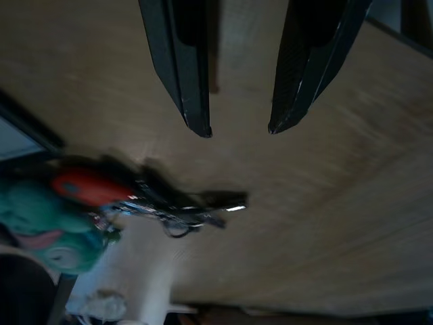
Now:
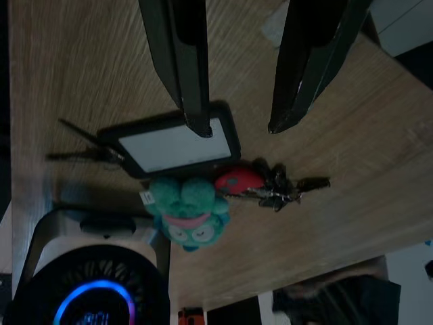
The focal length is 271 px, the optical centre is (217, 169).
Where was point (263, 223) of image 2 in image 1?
[200, 252]
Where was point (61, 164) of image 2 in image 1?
out of view
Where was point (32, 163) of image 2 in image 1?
out of view
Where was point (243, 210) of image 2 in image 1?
[156, 232]
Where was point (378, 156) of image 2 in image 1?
[302, 157]
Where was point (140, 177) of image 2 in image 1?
out of view
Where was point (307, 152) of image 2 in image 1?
[166, 146]
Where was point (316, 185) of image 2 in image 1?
[222, 203]
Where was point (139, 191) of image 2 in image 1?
hidden
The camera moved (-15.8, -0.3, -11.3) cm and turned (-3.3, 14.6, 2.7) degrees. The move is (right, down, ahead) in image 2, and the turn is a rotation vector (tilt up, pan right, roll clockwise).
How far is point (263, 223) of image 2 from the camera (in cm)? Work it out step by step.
Same point in image 1: (200, 252)
Lens distortion: small
Without the rotation = (200, 252) rotated by (3.3, -14.6, -2.7) degrees = (133, 241)
Disparity in x = 133 - 263 = -130 px
Pixels from centre = 133 - 217 = -84 px
Depth = (focal length * move right - pixels from centre * move ahead) / disparity = (271 * (-15.8) - (-84) * (-11.3)) / (-130) = (-4281.8 - 949.2) / (-130) = -5231 / (-130) = 40.2 cm
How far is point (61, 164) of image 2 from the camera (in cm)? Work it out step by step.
Same point in image 1: out of view, so can't triangulate
Depth by eye: about 24.8 cm
